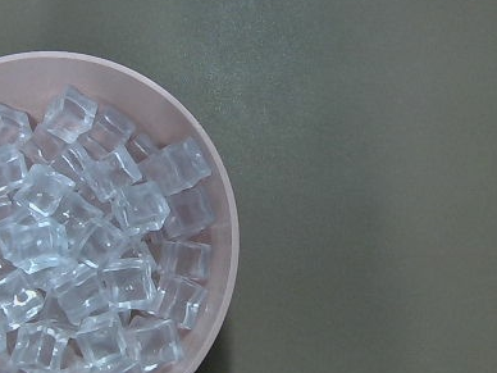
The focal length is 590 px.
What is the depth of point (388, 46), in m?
0.410
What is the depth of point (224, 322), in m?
0.373
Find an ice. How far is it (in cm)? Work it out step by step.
Pixel: (5, 126)
Endpoints: (0, 102), (6, 144)
Size in pixels = √((6 - 0)² + (144 - 102)²) = 42 px
Actual size ≈ 2.4 cm
Depth = focal length · actual size / size in pixels = 590 · 2.4 / 42 = 33.7 cm
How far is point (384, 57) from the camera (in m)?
0.408
